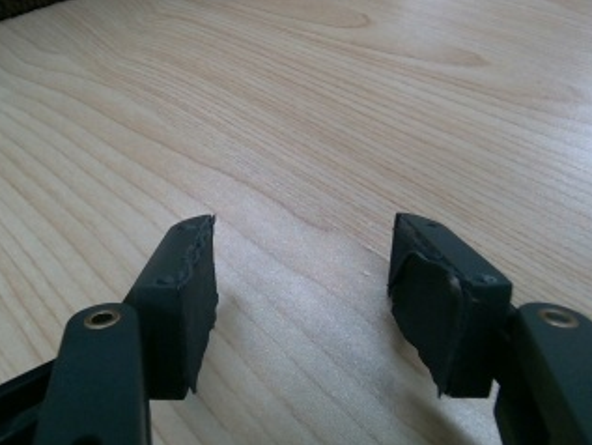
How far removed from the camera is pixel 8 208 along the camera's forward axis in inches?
5.37

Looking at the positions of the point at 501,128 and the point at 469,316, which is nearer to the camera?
the point at 469,316

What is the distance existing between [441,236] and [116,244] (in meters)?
0.096

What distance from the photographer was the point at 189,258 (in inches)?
3.00

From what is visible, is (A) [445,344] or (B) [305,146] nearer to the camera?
(A) [445,344]

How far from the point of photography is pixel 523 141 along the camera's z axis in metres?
0.137

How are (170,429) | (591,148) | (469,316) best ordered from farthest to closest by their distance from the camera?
(591,148) → (170,429) → (469,316)

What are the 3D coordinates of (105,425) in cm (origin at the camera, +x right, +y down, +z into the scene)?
(-2.2, 2.4, 4.6)

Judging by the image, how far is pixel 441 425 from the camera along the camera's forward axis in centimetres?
9.4

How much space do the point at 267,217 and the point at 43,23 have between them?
6.85 inches

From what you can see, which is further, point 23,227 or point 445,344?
point 23,227

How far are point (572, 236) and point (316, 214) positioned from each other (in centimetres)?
7.1

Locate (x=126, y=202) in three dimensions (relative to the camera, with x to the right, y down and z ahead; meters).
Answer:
(-0.058, -0.007, 0.134)

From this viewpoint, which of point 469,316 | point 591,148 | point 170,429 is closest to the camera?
point 469,316

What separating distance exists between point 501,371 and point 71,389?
0.066 m

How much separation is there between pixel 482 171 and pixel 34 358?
0.144 m

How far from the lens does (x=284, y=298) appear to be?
0.113 meters

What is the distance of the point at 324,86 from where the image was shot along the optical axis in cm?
15.8

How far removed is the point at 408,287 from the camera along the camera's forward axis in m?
0.085

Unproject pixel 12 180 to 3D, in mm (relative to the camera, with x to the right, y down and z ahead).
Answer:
(-105, -16, 143)

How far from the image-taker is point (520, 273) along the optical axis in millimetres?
113

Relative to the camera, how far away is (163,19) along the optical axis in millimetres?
193
